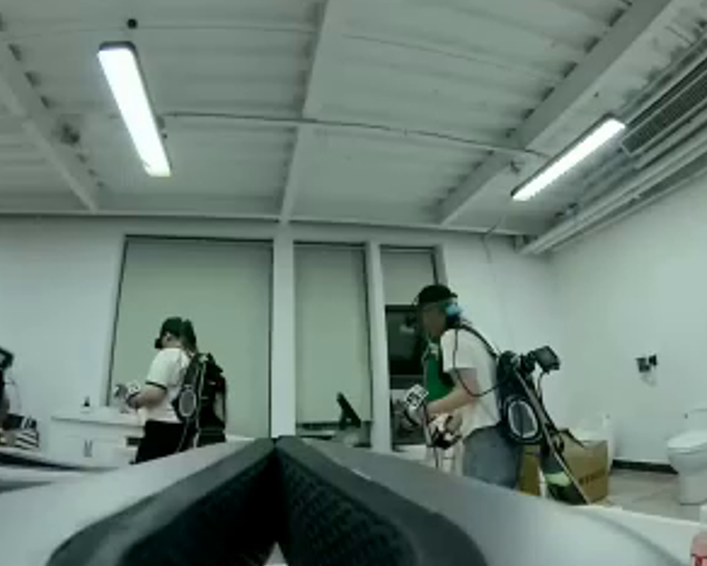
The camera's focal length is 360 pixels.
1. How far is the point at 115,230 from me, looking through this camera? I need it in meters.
3.35 m.
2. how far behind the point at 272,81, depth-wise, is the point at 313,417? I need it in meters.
1.45 m.
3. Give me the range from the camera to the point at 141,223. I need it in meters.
3.45 m.
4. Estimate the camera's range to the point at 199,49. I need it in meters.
1.79 m.
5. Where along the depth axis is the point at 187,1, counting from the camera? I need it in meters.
1.47 m.
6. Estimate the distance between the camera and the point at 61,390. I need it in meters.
2.81 m.
